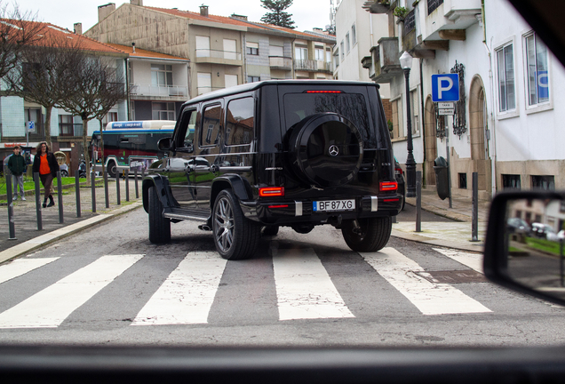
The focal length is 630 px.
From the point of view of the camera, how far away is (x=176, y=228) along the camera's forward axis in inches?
470

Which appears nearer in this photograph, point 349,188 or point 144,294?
point 144,294

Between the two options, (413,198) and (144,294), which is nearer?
(144,294)

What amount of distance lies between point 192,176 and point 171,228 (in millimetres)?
3501

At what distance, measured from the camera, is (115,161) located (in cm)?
4425

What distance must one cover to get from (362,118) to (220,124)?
1.81 metres

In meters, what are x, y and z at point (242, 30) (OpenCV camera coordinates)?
(-4.18, -16.67, 65.62)

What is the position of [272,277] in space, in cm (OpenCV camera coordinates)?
(-10, 88, 652)

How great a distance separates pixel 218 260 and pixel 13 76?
32.6 meters

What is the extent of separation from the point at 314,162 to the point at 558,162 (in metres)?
7.18

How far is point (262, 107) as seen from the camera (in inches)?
284

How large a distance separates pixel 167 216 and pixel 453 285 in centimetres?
468

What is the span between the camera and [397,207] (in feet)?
25.0

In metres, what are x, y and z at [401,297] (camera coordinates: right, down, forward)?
(1.03, 0.92, 5.54)

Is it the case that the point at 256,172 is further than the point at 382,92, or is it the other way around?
the point at 382,92

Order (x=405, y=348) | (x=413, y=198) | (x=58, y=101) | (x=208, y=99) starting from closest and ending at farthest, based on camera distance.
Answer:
1. (x=405, y=348)
2. (x=208, y=99)
3. (x=413, y=198)
4. (x=58, y=101)

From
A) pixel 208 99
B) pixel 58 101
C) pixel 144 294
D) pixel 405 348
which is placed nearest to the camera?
pixel 405 348

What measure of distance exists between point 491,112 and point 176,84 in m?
50.8

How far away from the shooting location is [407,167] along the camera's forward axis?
63.1 ft

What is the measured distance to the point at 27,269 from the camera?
24.4 feet

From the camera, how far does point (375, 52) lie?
2648cm

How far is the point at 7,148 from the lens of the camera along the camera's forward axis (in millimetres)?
50312

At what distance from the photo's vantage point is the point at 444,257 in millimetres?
7836
